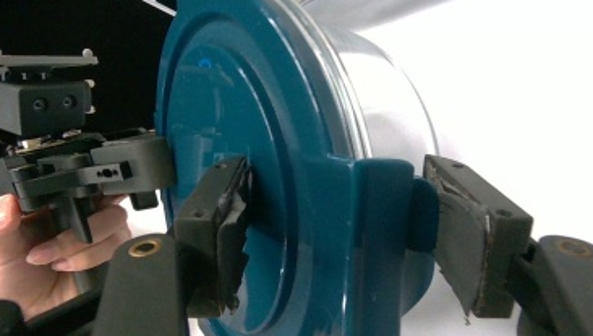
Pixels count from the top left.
Q1. Please report the distance between the lens and the spot at [535, 153]. Give it in mm. A rough figure will do. Number only.
A1. 125

Q2. Is the spot at [54, 135] more remote from the camera than the spot at [149, 249]? Write 1 for yes and 0 for no.
A2. 1

Q3. Along the viewing direction, how far away is the spot at [391, 335] in mm? A rough figure will do. Number only.
A3. 78

